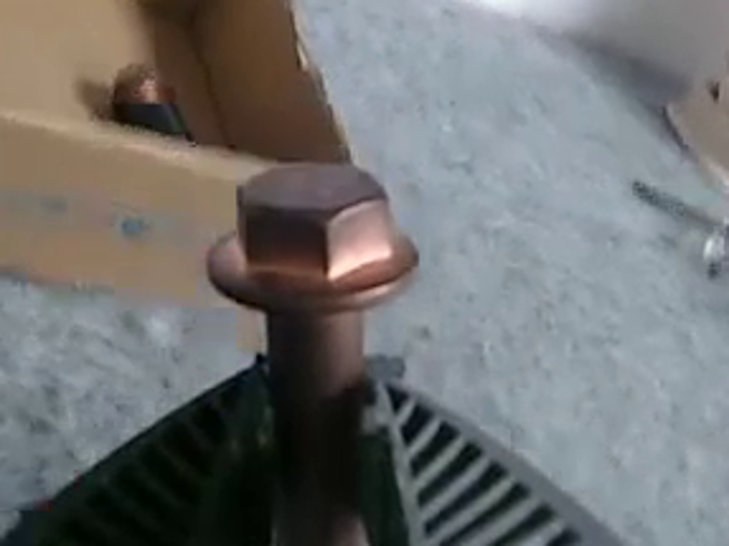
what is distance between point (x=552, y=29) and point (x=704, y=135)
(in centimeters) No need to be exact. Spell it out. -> ten centimetres
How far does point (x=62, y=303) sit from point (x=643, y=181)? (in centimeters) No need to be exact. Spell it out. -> thirty-three centimetres
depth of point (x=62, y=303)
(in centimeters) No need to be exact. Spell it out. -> twenty-nine centimetres
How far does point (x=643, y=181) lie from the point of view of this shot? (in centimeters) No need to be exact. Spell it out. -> fifty-four centimetres
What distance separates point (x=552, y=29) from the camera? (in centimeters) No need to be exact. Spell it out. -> sixty-two centimetres
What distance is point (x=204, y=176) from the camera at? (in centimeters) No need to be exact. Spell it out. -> twenty-eight centimetres
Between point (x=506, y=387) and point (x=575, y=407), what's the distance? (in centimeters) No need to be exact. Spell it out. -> three centimetres
